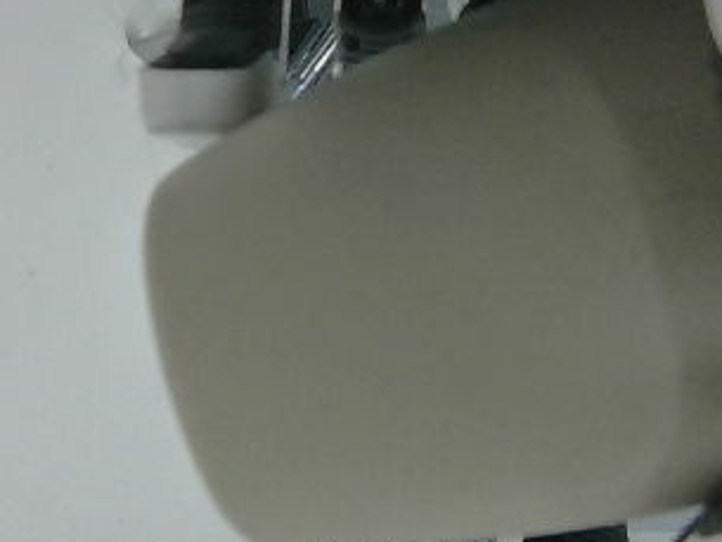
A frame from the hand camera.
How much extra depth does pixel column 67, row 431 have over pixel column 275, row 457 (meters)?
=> It's 0.223 meters farther away.
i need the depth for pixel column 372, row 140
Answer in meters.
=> 0.118 meters or so.
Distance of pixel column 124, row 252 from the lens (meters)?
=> About 0.395 meters.
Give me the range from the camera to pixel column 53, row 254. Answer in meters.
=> 0.339 meters from the camera.
